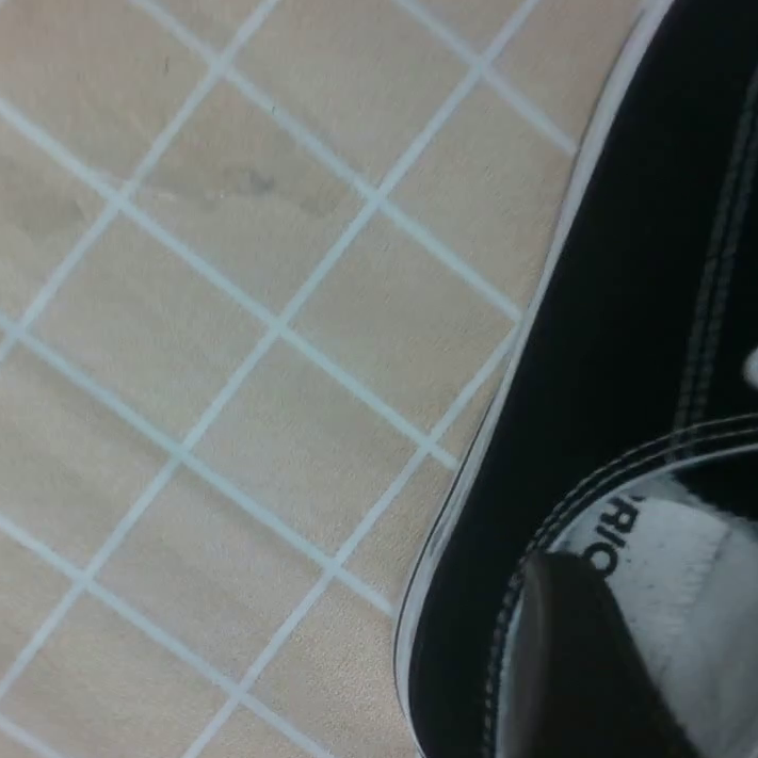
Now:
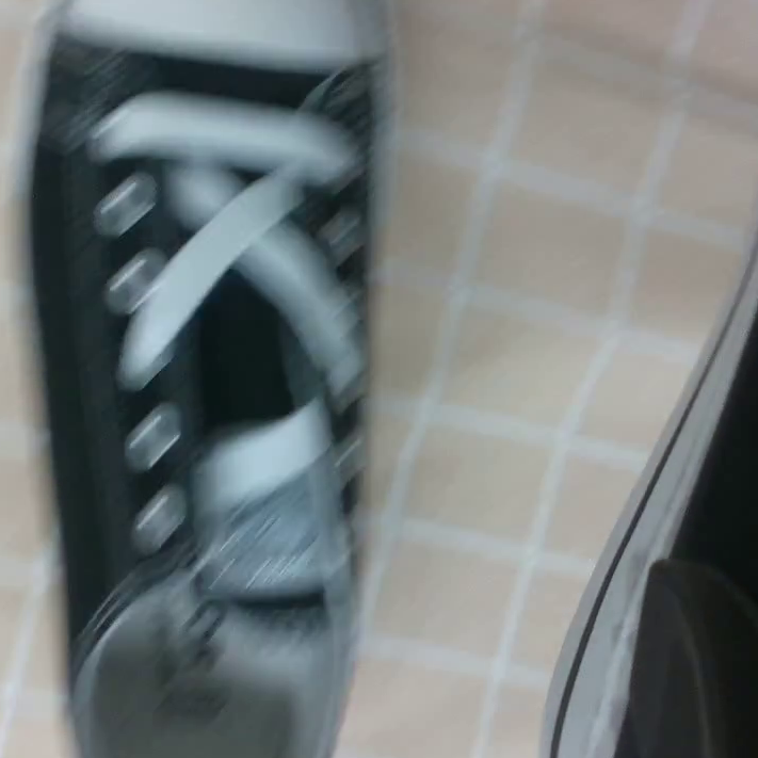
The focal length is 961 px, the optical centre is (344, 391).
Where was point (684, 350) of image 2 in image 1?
out of view
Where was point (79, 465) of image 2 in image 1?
[668, 284]
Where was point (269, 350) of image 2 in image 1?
out of view
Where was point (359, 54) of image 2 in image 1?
out of view
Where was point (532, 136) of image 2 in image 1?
out of view
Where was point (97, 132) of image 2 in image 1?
out of view
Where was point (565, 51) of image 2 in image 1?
out of view
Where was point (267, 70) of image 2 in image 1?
out of view
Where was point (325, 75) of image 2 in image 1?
out of view
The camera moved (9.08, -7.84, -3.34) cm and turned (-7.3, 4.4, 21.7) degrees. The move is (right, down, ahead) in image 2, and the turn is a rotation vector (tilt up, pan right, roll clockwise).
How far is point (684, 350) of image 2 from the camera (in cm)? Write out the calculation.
Match in image 1: out of view, so can't triangulate
Estimated depth ≈ 29.9 cm
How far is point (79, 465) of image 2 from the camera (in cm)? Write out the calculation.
Match in image 1: (668, 284)
Lens distortion: small
Corrected for the turn = (668, 284) rotated by (7.3, -4.4, -21.7) degrees = (512, 63)
Disparity in x = 512 - 79 = 433 px
Pixels from centre = 512 - 344 = 168 px
Depth = (focal length · move right - pixels from centre · move ahead) / disparity = (961 · 9.08 - 168 · (-3.34)) / 433 = (8725.88 - (-561.12)) / 433 = 9287 / 433 = 21.4 cm
